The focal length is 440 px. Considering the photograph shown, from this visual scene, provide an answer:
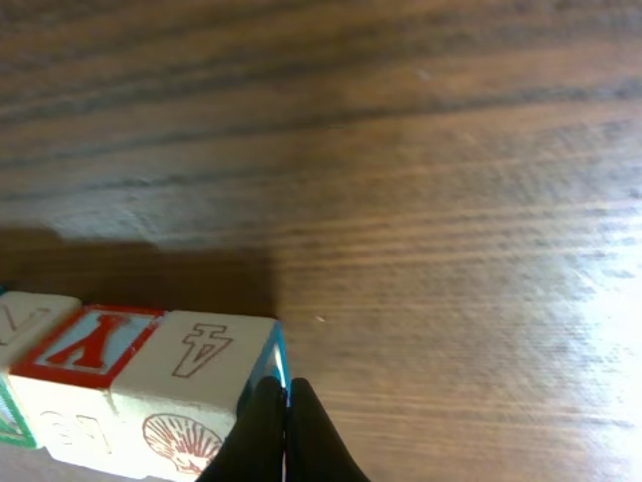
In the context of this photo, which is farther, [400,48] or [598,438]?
[598,438]

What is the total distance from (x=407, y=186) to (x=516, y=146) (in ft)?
0.065

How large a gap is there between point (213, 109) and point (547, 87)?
0.061 metres

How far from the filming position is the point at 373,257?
0.095 metres

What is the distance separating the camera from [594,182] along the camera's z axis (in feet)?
0.259

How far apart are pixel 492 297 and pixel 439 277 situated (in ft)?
0.038

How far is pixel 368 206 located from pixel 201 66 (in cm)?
4.4

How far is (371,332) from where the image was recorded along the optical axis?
105 mm

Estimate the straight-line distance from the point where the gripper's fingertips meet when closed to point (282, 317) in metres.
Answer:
0.021

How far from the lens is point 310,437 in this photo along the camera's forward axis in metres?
0.066

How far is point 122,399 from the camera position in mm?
88

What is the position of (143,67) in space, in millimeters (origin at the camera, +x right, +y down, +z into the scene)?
(-37, -36, 86)

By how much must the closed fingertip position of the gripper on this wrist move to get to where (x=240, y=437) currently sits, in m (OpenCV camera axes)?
(-0.004, -0.005, -0.029)

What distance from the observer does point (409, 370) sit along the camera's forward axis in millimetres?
107

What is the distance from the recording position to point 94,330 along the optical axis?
10.7 centimetres

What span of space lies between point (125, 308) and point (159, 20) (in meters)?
0.073

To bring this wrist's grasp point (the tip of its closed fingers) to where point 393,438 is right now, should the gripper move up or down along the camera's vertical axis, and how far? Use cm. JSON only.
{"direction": "down", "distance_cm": 1.9}

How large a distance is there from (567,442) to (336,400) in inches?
2.17

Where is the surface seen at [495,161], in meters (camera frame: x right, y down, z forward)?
(0.031, -0.014, 0.081)

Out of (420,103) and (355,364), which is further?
(355,364)

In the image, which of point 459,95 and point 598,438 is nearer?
point 459,95

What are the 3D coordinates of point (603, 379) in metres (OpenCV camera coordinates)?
(0.059, 0.029, 0.097)

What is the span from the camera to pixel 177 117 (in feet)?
0.295

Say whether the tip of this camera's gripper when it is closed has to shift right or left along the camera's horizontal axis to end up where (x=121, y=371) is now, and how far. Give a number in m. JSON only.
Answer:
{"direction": "left", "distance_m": 0.036}

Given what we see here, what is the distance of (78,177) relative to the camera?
10.3cm
